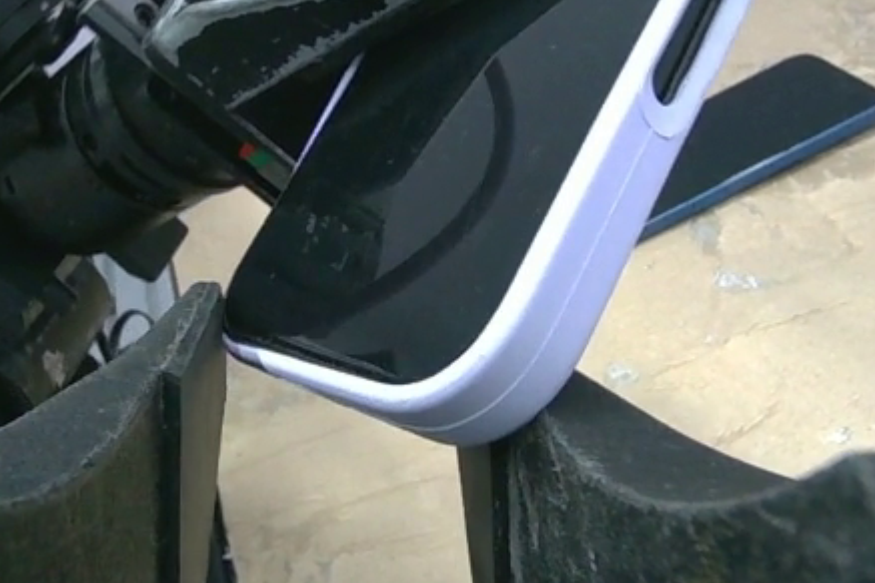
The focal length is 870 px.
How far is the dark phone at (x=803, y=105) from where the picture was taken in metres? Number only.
0.42
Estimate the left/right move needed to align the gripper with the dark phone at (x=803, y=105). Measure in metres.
right 0.22
